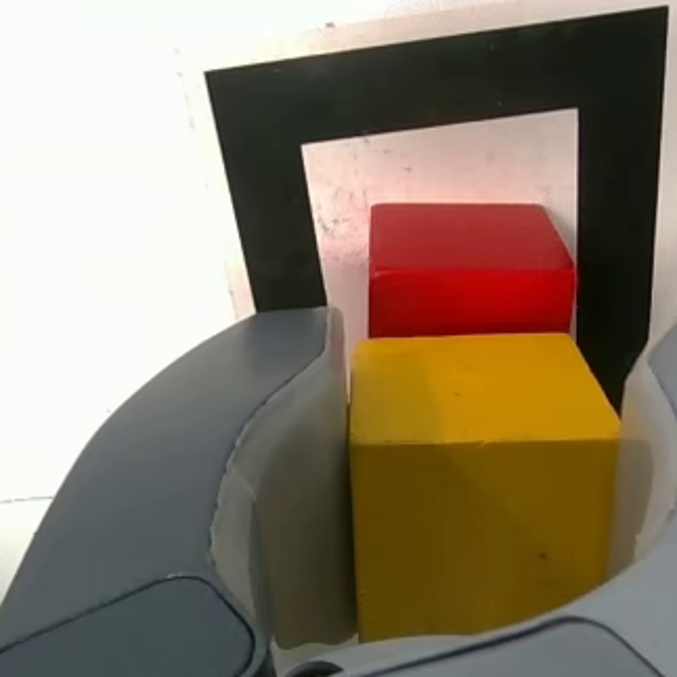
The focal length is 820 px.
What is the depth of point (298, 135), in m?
0.18
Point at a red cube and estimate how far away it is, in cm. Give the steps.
Pixel: (470, 269)
Opposite edges: (369, 270), (573, 270)
Span in the image = 573 - 369 = 204 px
Real span ≈ 3.9 cm
Distance from the camera = focal length · real span / span in the image = 820 · 3.9 / 204 = 15.7 cm
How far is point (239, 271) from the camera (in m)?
0.20
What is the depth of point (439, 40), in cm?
17.1
